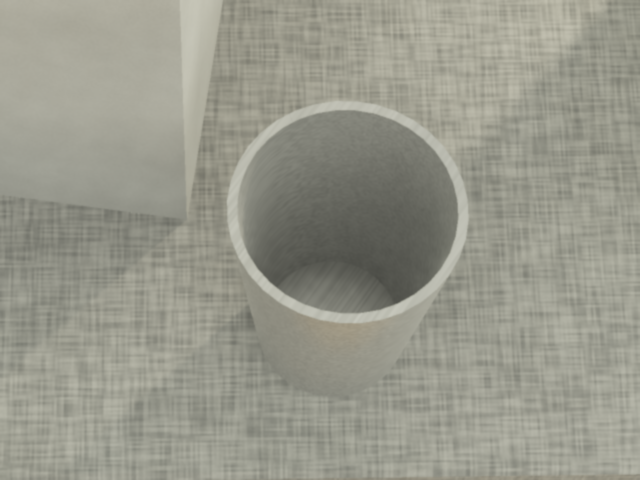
- Depth of point [239, 323] from the viewer in centimeters? Roughly is fine. Number only.
= 73
- I'd like to know the distance between point [424, 90] and the cup seen at [343, 239]. Give it in centimeters. Roughly is fine. Number only.
= 8
- In this picture, how far from the camera is point [170, 375] in centimeters? Roughly is fine. Number only.
= 73
